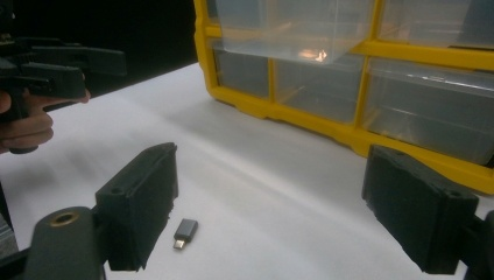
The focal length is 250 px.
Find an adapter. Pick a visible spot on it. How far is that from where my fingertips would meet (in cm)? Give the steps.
Where the fingertips would meet: at (266, 154), depth ≈ 11.2 cm
Adapter: at (184, 232), depth ≈ 20.9 cm
Ahead = object depth - fingertip depth = 20.9 - 11.2 = 9.7 cm
Right of the fingertips ≈ -6.0 cm
Down from the fingertips ≈ 7.0 cm
Straight-line distance = sqrt(ahead^2 + right^2 + down^2) = sqrt(9.7^2 + (-6.0)^2 + 7.0^2) = 13.4 cm
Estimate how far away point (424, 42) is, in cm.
21.3
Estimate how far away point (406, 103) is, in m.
0.24
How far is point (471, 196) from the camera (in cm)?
6.3
